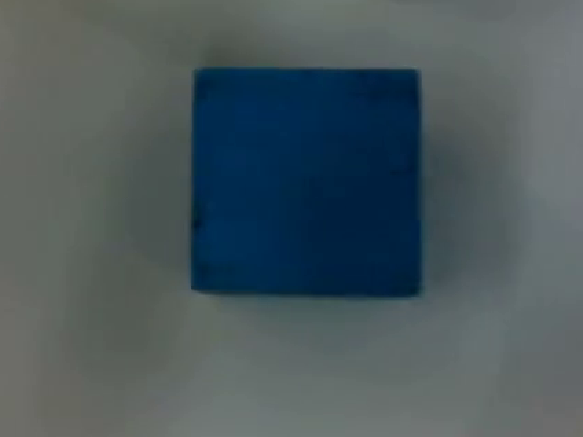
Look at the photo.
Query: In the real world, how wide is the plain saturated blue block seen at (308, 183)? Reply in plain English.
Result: Maybe 4.8 cm.
